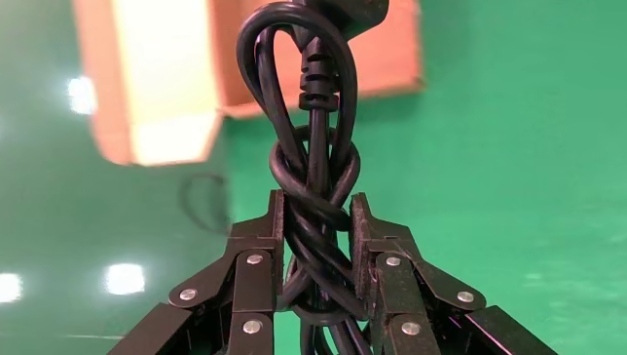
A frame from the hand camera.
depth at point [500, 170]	0.37 meters
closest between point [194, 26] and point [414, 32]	point [414, 32]
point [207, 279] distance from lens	0.11 meters
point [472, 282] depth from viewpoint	0.39 meters
